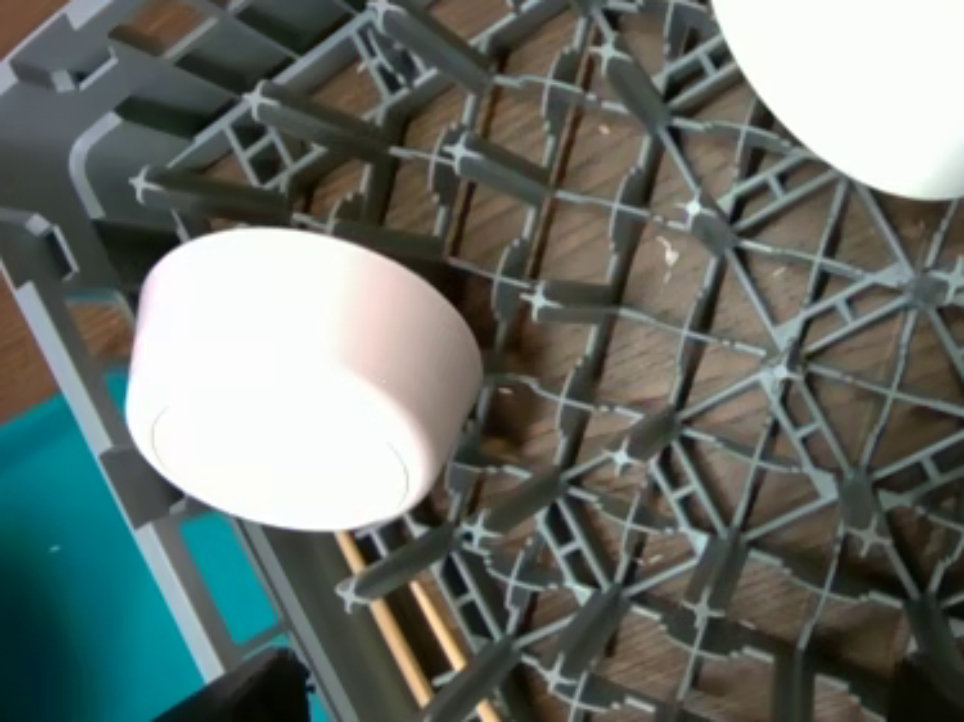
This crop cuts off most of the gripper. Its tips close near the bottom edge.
How far is it from the fingertips to the grey lattice dish rack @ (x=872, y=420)? A rough figure will do. Don't use digits.
twenty-four centimetres
